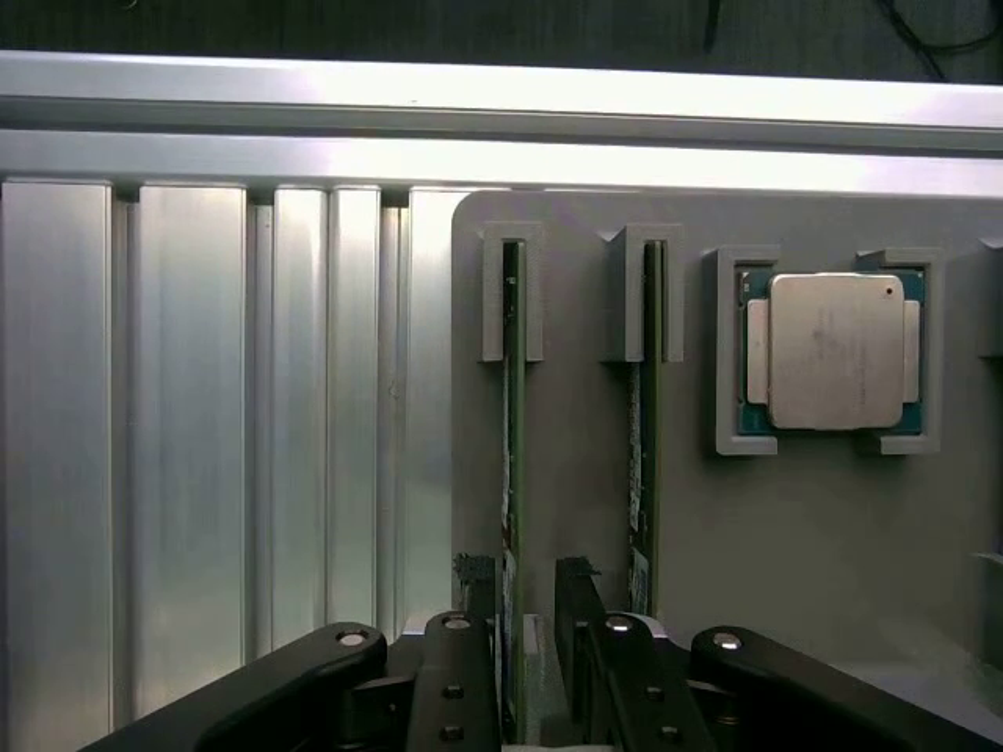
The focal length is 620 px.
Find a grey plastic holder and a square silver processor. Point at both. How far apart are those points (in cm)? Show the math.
Grey plastic holder: at (499, 234), depth ≈ 15.9 cm
Square silver processor: at (837, 325), depth ≈ 16.7 cm
Offset in the image plane ≈ 9.5 cm
Depth offset = 16.7 - 15.9 = 0.8 cm
Distance = √(offset in the image plane² + depth offset²) = √(9.5² + 0.8²) = 9.5 cm
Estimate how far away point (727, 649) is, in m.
0.098
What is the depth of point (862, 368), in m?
0.168
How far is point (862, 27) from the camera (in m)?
1.055
